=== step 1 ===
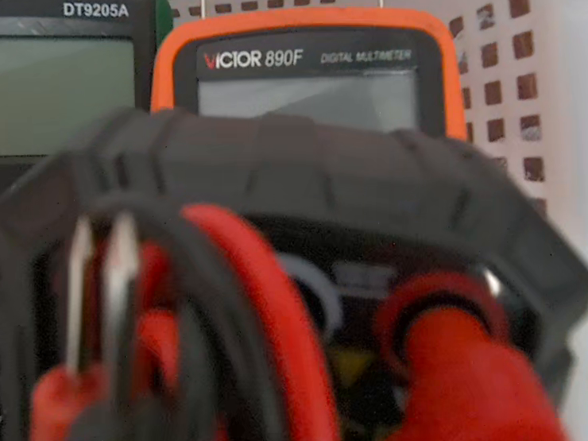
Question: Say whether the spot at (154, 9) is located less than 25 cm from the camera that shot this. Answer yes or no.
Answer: yes

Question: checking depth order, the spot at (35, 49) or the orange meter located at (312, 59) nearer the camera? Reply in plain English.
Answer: The orange meter located at (312, 59) is closer.

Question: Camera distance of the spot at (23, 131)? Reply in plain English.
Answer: The depth is 15.8 cm.

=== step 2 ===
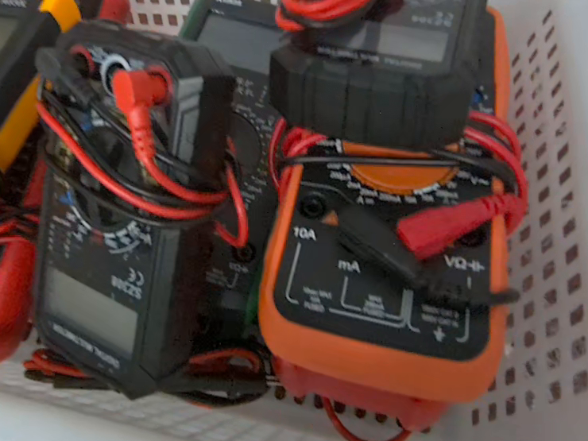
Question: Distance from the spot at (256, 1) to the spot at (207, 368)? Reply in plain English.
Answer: Estimated: 18.8 cm.

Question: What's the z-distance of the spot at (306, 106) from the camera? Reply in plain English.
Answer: It's 17.6 cm away.

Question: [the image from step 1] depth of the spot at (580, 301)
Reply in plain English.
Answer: The depth is 7.9 cm.

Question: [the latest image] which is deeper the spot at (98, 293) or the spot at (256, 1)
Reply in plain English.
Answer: The spot at (256, 1) is farther.

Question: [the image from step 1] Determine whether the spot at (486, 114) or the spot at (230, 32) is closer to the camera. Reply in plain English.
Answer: The spot at (230, 32), by the look of it.

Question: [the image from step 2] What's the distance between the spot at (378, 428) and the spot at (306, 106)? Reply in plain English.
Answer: Just about 15.3 cm.

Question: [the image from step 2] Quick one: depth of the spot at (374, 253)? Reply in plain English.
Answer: Somewhere near 17.3 cm.

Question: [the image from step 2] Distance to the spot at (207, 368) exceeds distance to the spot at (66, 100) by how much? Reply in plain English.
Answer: The gap is 6.5 cm.

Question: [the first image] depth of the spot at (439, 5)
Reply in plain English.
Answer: Estimated at 17.4 cm.

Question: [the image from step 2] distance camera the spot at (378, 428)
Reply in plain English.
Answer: Its depth is about 26.1 cm.

